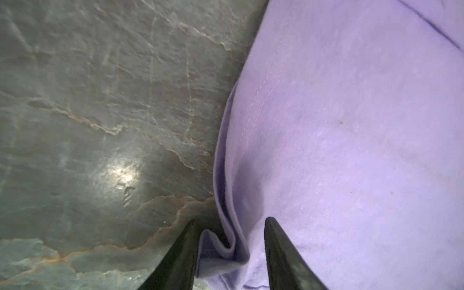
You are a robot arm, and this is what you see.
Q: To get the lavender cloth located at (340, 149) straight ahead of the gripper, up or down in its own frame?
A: The gripper should go up.
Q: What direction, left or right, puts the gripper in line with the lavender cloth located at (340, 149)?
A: My answer: right.
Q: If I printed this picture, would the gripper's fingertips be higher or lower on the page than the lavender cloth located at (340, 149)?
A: In the picture, the gripper's fingertips appear lower than the lavender cloth located at (340, 149).
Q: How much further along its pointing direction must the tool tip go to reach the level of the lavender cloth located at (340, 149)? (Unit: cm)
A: 3.4 centimetres more.
